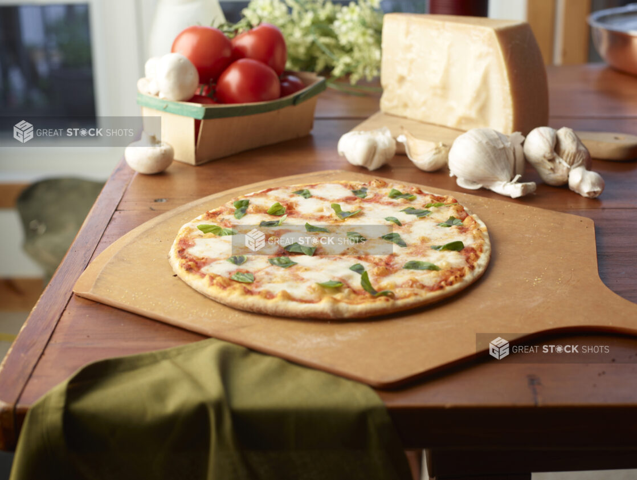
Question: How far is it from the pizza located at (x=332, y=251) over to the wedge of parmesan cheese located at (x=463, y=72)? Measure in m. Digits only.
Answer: 0.407

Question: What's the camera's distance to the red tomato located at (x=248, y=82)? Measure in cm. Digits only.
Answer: 124.5

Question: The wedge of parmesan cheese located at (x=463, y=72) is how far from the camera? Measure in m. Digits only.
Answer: 1.266

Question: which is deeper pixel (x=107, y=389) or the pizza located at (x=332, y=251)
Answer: pizza located at (x=332, y=251)

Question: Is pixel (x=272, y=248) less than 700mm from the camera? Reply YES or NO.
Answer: NO

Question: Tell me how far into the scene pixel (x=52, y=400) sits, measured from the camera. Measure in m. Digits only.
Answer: 0.773

